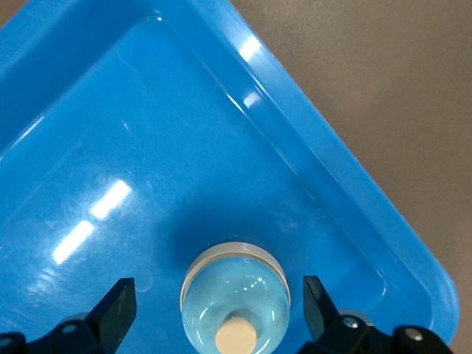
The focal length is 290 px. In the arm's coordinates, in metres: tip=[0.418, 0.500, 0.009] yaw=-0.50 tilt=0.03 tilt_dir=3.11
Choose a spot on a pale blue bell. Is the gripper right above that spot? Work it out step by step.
Pale blue bell: pixel (234, 294)
Where the gripper would land: (218, 282)
Gap right in the picture ≈ 0.009 m
Gap up in the picture ≈ 0.003 m
Picture right, in the arm's axes = (cos(yaw), sin(yaw)) = (cos(-0.50), sin(-0.50)) = (0.878, -0.479)
Picture up, in the arm's axes = (-sin(yaw), cos(yaw)) = (0.479, 0.878)
Move = gap right × picture right + gap up × picture up = 0.009 × (0.878, -0.479) + 0.003 × (0.479, 0.878) = (0.009, -0.002) m
Target = tip + move = (0.418, 0.500) + (0.009, -0.002) = (0.427, 0.498) m
Distance to move = √(0.009² + (-0.002)²) = 0.009 m
Lined up (within 0.02 m)? 0.009 < 0.02, so yes
